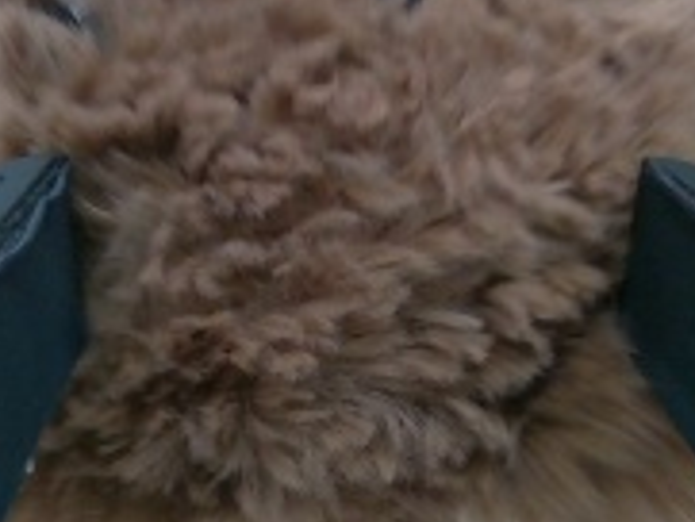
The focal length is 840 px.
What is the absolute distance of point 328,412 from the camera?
0.097 meters

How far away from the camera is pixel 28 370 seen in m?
0.085

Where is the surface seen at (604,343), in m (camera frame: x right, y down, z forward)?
(0.032, 0.010, 0.107)

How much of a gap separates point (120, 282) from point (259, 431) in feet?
0.078

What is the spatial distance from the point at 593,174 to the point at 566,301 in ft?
0.051

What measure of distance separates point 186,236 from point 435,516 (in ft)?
0.154

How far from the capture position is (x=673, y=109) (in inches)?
4.25

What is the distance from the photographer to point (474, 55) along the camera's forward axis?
9.8 centimetres

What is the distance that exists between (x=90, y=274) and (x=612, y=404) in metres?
0.065

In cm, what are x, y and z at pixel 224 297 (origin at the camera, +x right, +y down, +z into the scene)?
(-1.4, 0.4, 9.4)

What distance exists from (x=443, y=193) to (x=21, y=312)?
4.8cm

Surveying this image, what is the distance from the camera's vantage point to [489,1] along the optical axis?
100mm

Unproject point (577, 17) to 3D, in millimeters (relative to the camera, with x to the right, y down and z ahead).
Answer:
(28, -30, 102)

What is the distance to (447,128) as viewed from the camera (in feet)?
0.316

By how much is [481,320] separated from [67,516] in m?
0.059

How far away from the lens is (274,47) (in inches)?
3.71

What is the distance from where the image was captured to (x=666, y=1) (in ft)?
0.361

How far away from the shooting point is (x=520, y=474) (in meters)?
0.106
